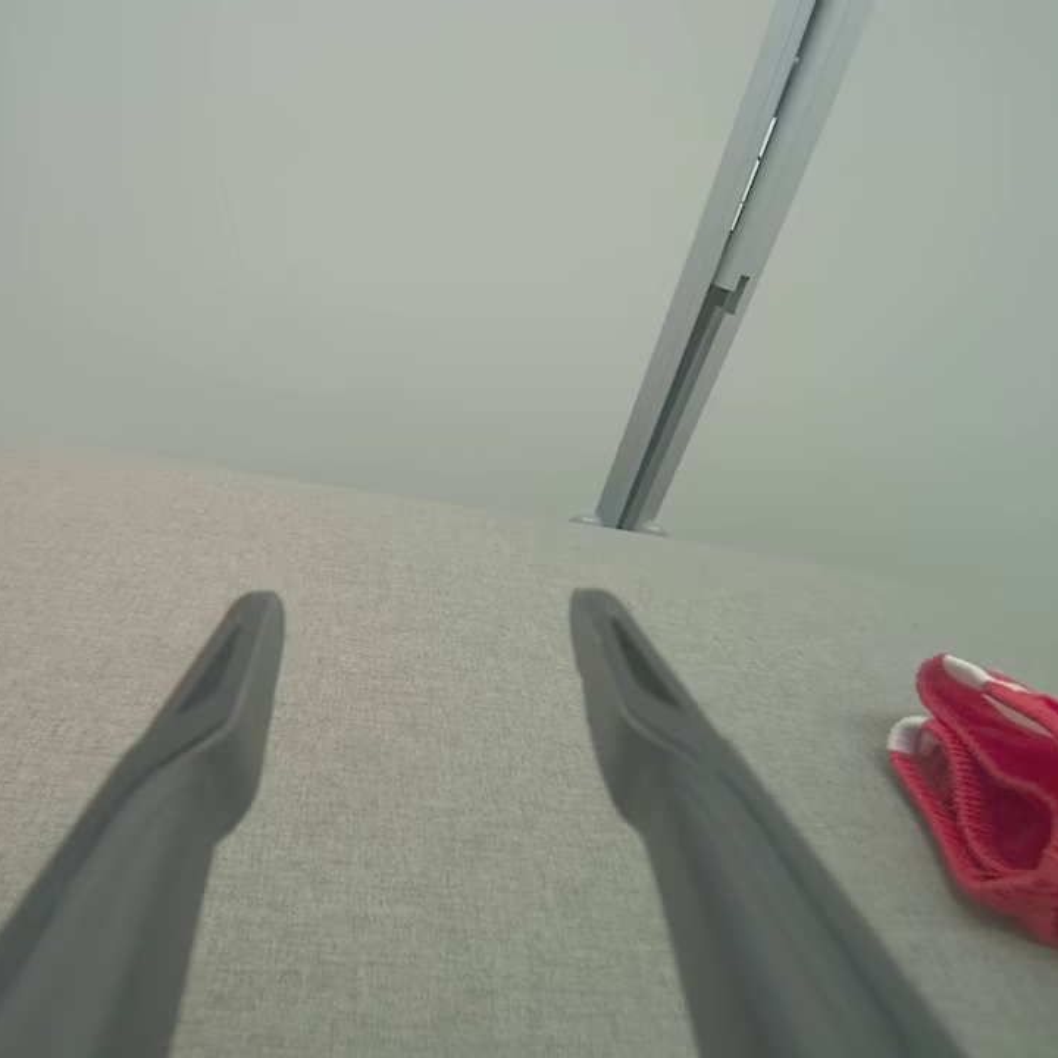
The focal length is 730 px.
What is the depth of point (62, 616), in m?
0.279
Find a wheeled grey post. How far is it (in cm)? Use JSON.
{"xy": [788, 71], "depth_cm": 54.8}
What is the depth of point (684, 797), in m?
0.070
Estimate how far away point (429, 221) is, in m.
0.594
